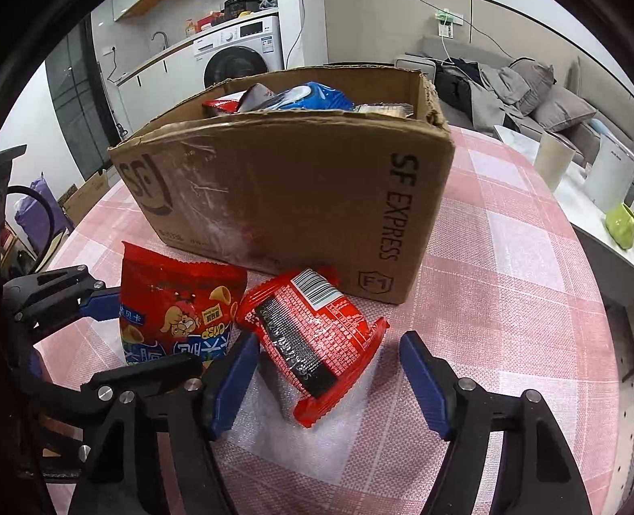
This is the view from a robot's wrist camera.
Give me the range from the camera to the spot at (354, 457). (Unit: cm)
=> around 8.2 centimetres
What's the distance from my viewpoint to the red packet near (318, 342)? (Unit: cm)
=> around 9.5 centimetres
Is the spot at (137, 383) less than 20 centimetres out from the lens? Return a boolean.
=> true
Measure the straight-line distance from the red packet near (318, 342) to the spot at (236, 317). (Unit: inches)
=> around 1.9 inches
